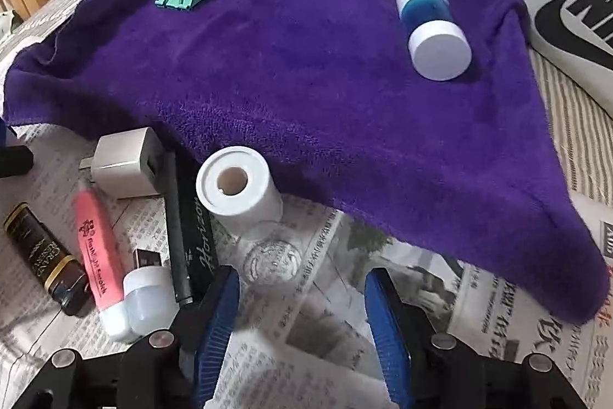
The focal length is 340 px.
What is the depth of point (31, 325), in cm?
11.5
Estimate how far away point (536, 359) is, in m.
0.062
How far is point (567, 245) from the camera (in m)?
0.102
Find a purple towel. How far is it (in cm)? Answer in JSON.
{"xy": [292, 61], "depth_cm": 19.6}
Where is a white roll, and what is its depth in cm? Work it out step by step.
Pixel: (234, 183)
Edge pixels: (220, 150), (252, 227)
Size in pixels = sqrt((252 - 220)**2 + (227 - 150)**2) = 83 px
True size ~ 3.2 cm
Depth = focal length * true size / size in pixels = 340 * 3.2 / 83 = 13.1 cm
